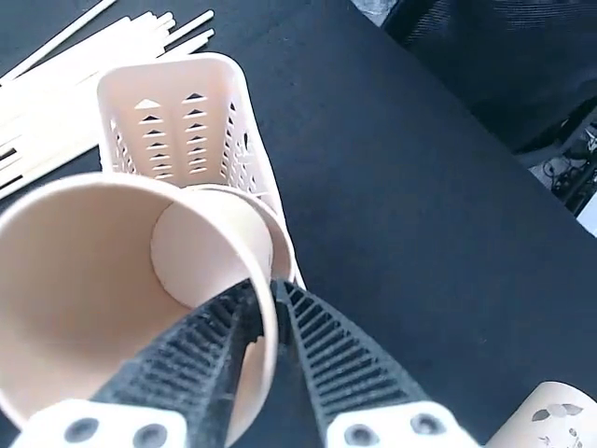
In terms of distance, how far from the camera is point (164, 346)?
95 millimetres

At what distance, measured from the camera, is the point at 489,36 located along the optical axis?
0.396m

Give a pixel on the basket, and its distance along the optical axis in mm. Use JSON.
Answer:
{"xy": [177, 121], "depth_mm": 262}

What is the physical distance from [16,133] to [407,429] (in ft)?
1.234

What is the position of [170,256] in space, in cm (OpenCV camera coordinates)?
(-5.3, 1.7, 18.4)

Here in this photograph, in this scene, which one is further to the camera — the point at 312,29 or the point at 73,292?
the point at 312,29

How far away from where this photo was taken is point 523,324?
0.382 metres

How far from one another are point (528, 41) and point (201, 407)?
1.379 feet

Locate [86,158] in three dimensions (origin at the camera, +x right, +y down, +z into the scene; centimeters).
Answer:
(-17.0, -4.9, 35.0)

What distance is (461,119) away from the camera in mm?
425

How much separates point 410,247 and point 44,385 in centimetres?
31.0

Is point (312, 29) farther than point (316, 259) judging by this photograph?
Yes

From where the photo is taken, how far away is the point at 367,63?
0.420 meters

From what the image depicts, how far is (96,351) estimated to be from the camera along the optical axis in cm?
14.9

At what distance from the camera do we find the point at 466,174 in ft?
1.344

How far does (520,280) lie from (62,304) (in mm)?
381

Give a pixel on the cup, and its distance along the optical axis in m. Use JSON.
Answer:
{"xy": [85, 261], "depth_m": 0.150}

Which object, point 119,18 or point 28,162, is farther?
point 119,18

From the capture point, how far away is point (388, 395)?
87 millimetres
